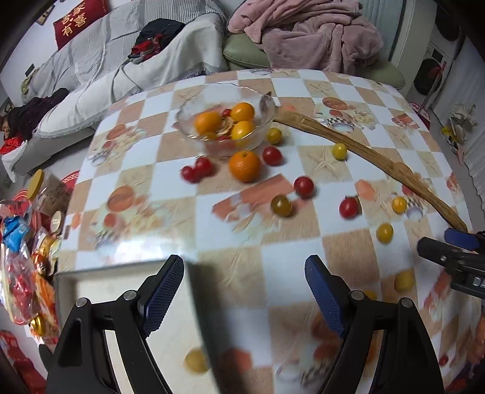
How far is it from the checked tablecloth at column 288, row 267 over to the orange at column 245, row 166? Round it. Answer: About 4 inches apart.
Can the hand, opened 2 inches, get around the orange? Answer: yep
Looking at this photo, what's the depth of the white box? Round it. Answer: Estimated at 6 inches.
